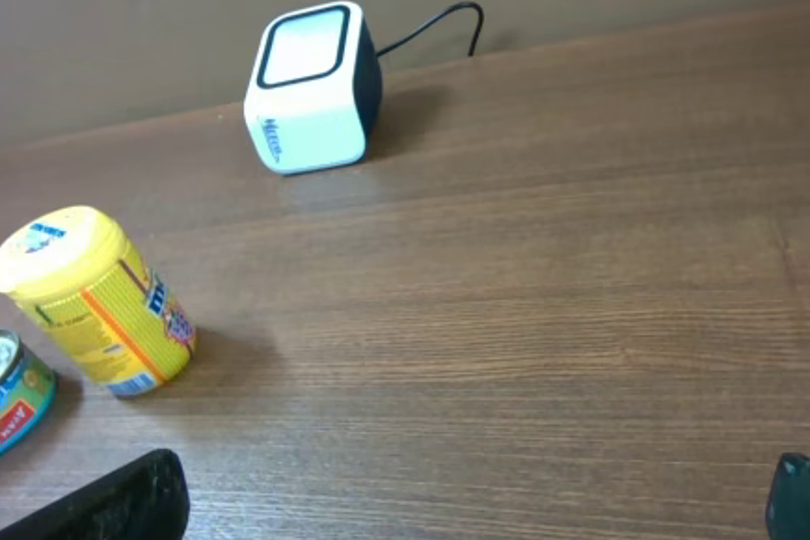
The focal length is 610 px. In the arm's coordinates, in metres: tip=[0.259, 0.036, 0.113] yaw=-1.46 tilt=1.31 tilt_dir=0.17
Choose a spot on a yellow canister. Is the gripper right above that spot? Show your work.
Yellow canister: pixel (77, 278)
Where the gripper would land: below the picture
Gap right in the picture ≈ -0.202 m
Gap up in the picture ≈ 0.152 m
Picture right, in the arm's axes = (cos(yaw), sin(yaw)) = (cos(-1.46), sin(-1.46)) = (0.111, -0.994)
Picture up, in the arm's axes = (-sin(yaw), cos(yaw)) = (0.994, 0.111)
Move = gap right × picture right + gap up × picture up = -0.202 × (0.111, -0.994) + 0.152 × (0.994, 0.111) = (0.129, 0.218) m
New position = tip + move = (0.259, 0.036) + (0.129, 0.218) = (0.388, 0.254) m
Distance to move = √(0.129² + 0.218²) = 0.253 m
Lined up (within 0.02 m)? 0.253 ≥ 0.02, so no
